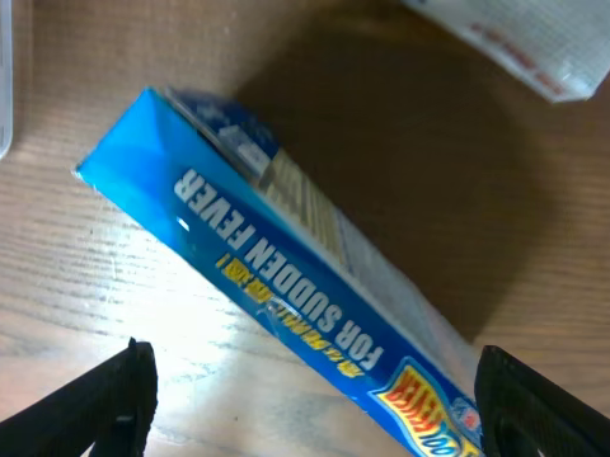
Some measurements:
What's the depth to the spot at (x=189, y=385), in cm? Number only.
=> 22.7
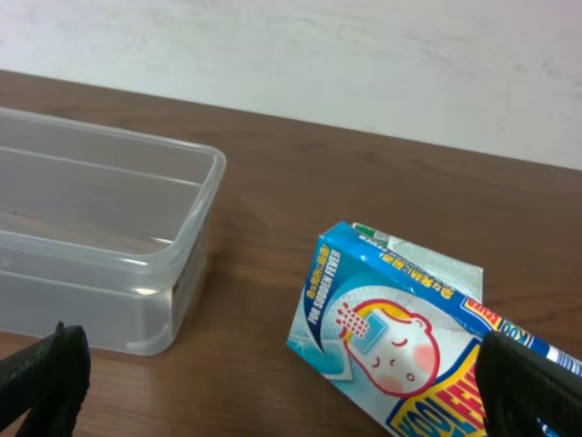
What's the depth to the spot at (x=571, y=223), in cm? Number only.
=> 47.3
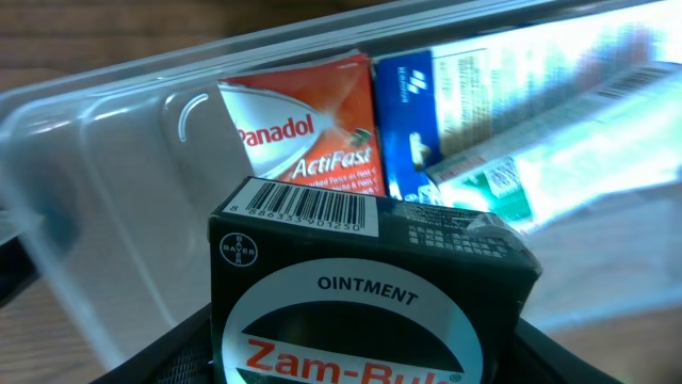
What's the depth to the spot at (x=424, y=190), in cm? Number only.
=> 19.2
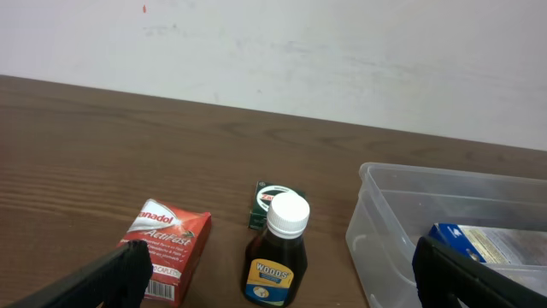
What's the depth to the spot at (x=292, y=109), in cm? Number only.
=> 59.1
